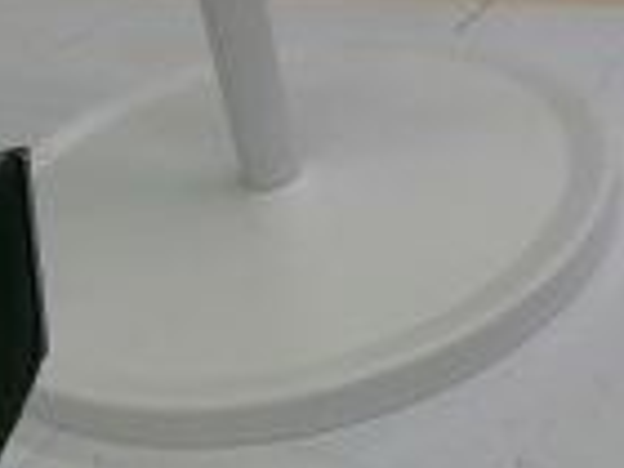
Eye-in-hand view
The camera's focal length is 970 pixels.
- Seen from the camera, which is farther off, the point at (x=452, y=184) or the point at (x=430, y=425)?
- the point at (x=452, y=184)
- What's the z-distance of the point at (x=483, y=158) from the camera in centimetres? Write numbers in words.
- twenty-nine centimetres
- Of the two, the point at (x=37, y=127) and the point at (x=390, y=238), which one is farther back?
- the point at (x=37, y=127)
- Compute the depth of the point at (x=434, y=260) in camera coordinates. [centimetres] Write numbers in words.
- twenty-five centimetres
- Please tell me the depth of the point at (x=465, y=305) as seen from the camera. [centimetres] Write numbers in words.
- twenty-four centimetres
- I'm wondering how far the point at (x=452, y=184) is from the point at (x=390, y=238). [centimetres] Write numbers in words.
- three centimetres
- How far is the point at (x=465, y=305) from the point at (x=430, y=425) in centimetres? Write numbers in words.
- three centimetres
